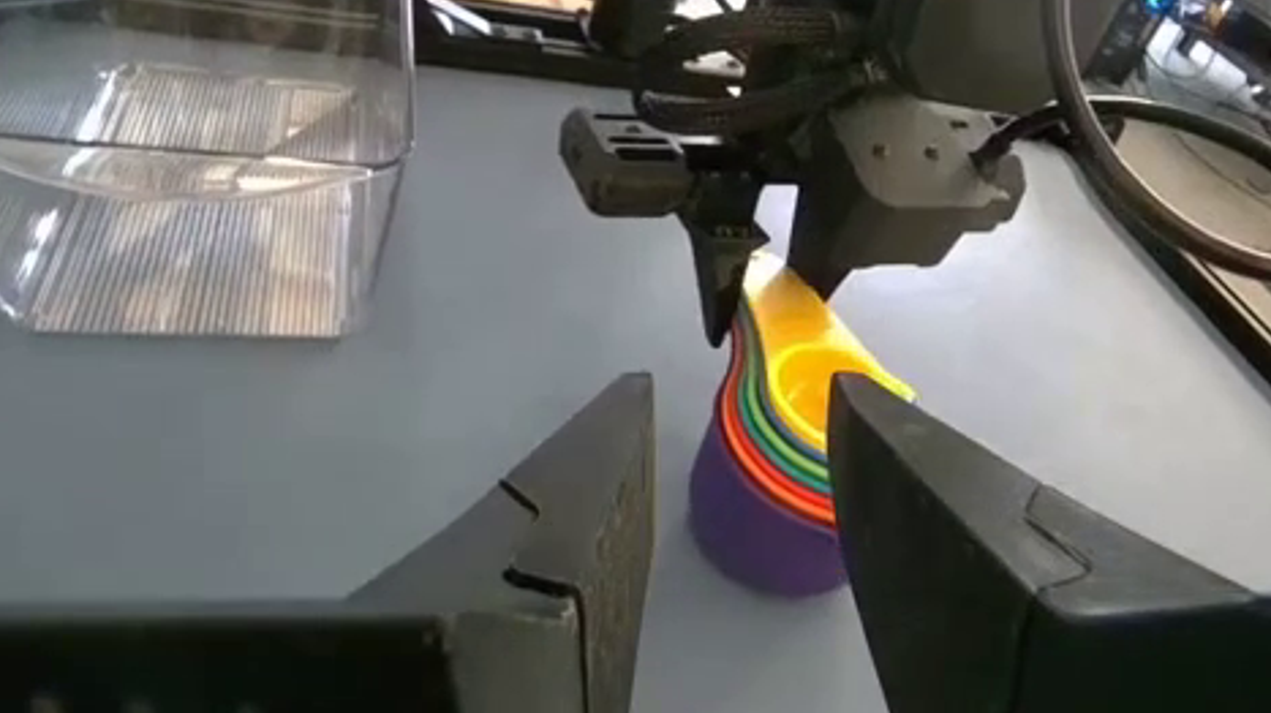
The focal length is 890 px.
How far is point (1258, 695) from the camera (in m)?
0.04
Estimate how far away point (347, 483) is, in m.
0.32
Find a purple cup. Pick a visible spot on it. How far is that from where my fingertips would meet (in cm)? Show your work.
Where the fingertips would meet: at (764, 427), depth ≈ 10.9 cm
Purple cup: at (771, 548), depth ≈ 31.4 cm
Forward = object depth - fingertip depth = 31.4 - 10.9 = 20.5 cm
Right of the fingertips ≈ 2.3 cm
Down from the fingertips ≈ 7.8 cm
Total distance = sqrt(forward^2 + right^2 + down^2) = sqrt(20.5^2 + 2.3^2 + 7.8^2) = 22.1 cm
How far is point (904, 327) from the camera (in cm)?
48.3
